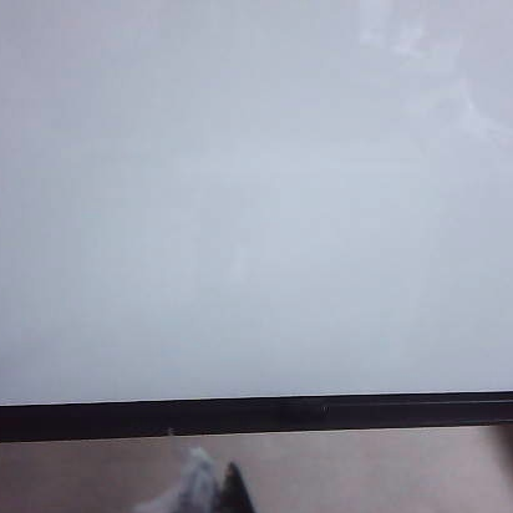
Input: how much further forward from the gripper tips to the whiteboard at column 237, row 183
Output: It's 30.4 centimetres.
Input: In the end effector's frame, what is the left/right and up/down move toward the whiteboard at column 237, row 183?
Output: The gripper should go 1.7 centimetres to the left and 6.5 centimetres down.
